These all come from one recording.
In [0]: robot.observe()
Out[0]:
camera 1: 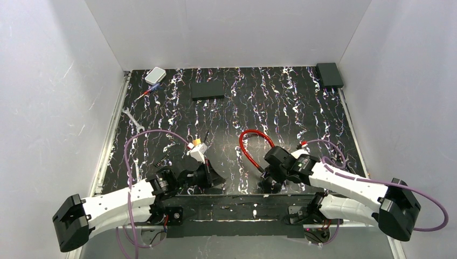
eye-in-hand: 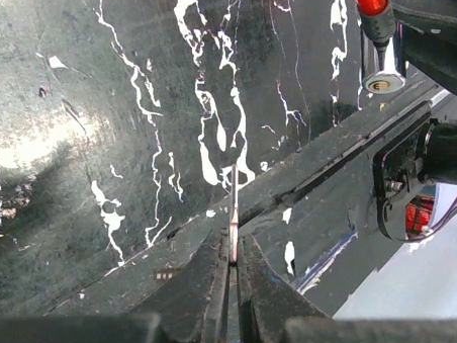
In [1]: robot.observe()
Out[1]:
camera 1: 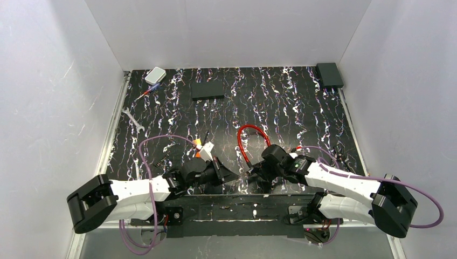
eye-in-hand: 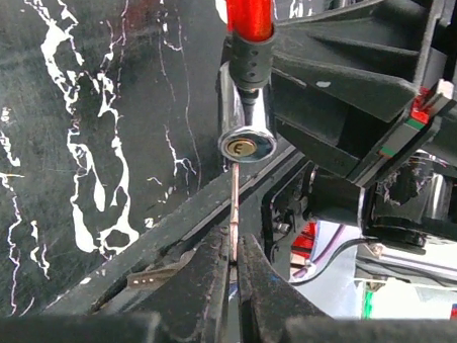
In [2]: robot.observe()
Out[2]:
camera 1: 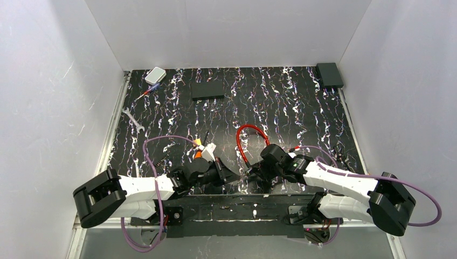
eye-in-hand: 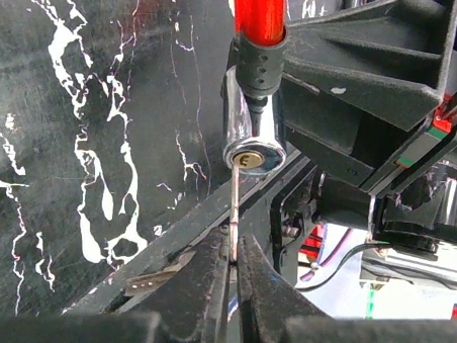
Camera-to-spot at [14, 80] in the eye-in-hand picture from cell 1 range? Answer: 16.6 centimeters.
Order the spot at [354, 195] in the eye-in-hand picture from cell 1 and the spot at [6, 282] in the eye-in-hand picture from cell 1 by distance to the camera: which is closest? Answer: The spot at [6, 282] in the eye-in-hand picture from cell 1.
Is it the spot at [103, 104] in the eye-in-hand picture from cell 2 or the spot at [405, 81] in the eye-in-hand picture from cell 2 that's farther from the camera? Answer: The spot at [103, 104] in the eye-in-hand picture from cell 2.
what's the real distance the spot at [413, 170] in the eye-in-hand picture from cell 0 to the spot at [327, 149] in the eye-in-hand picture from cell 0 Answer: 14.4 centimeters.
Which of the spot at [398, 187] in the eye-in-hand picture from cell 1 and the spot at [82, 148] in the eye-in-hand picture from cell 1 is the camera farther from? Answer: The spot at [398, 187] in the eye-in-hand picture from cell 1.
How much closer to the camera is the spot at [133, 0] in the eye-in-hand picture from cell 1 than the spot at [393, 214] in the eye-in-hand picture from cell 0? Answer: 20.5 centimeters.
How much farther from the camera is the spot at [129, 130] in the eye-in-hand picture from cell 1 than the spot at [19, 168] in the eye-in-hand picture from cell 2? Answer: 6.4 centimeters.
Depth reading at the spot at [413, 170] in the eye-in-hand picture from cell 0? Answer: 42.7 centimeters.
